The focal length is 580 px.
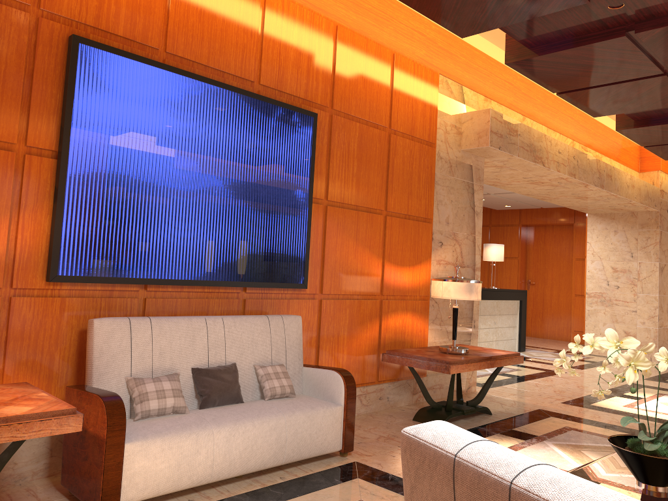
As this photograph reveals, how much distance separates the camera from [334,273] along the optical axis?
5.00m

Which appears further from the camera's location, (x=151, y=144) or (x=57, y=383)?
(x=151, y=144)

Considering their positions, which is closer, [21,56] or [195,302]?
[21,56]

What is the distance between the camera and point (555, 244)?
13.7 meters

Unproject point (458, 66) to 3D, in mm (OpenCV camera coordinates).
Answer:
(1405, -1813, 6502)

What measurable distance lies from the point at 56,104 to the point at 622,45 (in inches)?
171

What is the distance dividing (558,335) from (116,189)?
12137 mm

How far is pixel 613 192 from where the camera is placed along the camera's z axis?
8968mm

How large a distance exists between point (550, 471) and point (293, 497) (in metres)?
2.62

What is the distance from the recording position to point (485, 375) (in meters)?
7.85

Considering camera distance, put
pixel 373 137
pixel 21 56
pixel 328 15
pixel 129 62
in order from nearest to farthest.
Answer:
pixel 21 56
pixel 129 62
pixel 328 15
pixel 373 137

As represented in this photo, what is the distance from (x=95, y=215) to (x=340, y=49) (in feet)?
8.71

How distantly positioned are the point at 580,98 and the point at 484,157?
122cm

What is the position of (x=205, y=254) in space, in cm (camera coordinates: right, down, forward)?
(-89, 19, 401)

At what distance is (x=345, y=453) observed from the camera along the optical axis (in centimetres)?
398

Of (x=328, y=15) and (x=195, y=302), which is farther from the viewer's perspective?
(x=328, y=15)

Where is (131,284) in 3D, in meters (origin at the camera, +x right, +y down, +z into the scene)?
(-1.29, 0.37, 3.68)

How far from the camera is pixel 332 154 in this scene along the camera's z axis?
16.4ft

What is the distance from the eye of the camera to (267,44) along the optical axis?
14.8ft

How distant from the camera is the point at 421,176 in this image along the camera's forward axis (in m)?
5.92

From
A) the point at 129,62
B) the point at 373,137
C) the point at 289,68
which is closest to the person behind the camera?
the point at 129,62

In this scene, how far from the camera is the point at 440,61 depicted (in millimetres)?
6239

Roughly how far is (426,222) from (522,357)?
1613 millimetres
